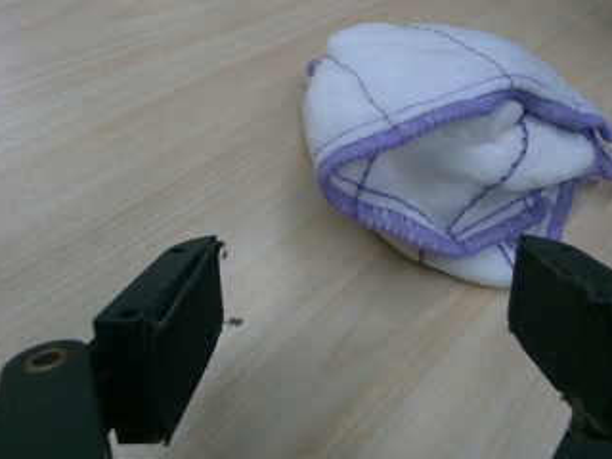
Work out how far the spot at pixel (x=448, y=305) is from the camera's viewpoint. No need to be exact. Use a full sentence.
The spot at pixel (x=448, y=305) has a depth from the camera of 14 centimeters.
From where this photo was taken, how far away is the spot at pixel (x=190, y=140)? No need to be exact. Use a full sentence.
The spot at pixel (x=190, y=140) appears at a camera distance of 16 centimeters.
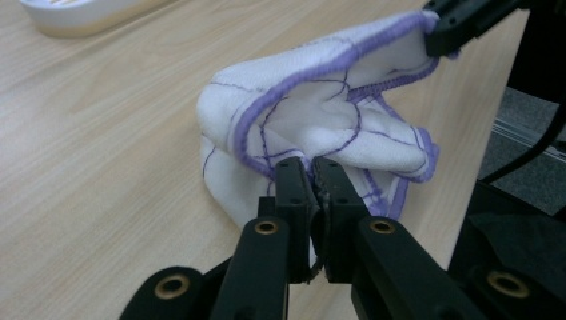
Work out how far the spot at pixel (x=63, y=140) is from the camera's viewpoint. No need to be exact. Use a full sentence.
The spot at pixel (x=63, y=140) has a depth from the camera of 18 centimeters.
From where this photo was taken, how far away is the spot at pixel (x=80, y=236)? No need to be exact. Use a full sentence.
The spot at pixel (x=80, y=236) appears at a camera distance of 14 centimeters.
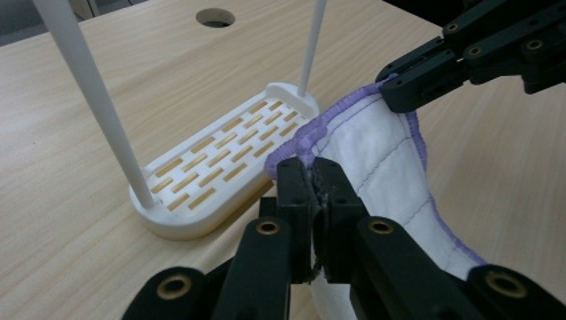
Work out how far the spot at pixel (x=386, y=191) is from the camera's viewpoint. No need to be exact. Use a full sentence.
The spot at pixel (x=386, y=191) has a depth from the camera of 15 centimeters.
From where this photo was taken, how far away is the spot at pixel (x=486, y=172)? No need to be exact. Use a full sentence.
The spot at pixel (x=486, y=172) appears at a camera distance of 27 centimeters.
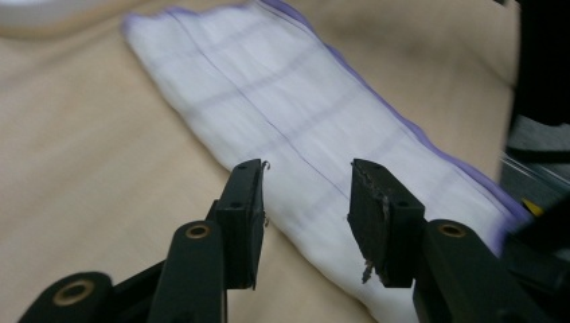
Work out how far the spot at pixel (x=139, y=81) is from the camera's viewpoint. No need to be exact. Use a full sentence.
The spot at pixel (x=139, y=81) has a depth from the camera of 19 centimeters.
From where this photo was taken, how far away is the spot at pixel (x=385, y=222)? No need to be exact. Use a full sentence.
The spot at pixel (x=385, y=222) appears at a camera distance of 7 centimeters.
